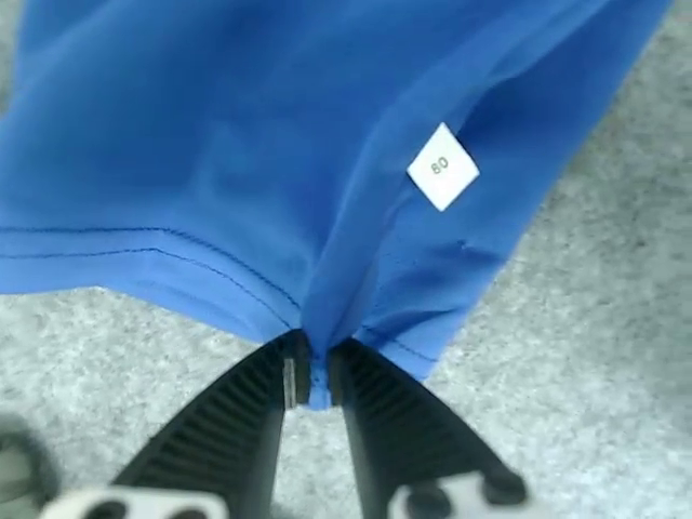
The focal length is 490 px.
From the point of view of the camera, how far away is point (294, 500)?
20.0cm

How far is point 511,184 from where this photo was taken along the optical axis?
140mm

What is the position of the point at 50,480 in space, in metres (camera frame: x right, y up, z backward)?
(-0.112, -0.084, -0.186)

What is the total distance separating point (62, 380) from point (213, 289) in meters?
0.073

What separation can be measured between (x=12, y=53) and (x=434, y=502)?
15.0cm

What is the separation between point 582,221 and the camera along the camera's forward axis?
6.12 inches

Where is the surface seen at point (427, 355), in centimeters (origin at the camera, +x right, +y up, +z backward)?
(2.6, -3.0, -15.2)

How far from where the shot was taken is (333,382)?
0.399 ft

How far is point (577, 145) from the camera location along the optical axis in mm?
142

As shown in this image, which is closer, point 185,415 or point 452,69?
point 185,415

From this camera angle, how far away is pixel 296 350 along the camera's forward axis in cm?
12.1

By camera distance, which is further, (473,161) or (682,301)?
(682,301)

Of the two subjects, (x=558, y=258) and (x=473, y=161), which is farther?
(x=558, y=258)

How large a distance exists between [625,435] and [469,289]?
99mm

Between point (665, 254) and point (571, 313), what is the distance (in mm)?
35

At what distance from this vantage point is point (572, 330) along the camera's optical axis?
0.171 meters

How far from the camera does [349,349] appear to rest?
0.404 ft

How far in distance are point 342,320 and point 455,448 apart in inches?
2.05

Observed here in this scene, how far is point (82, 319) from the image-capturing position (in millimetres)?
164

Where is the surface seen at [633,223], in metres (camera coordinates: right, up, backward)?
(0.092, 0.012, -0.156)

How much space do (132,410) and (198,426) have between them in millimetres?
103

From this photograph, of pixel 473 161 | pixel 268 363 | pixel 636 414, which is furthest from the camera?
pixel 636 414

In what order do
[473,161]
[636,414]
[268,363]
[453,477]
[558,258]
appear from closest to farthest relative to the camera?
[453,477] < [268,363] < [473,161] < [558,258] < [636,414]
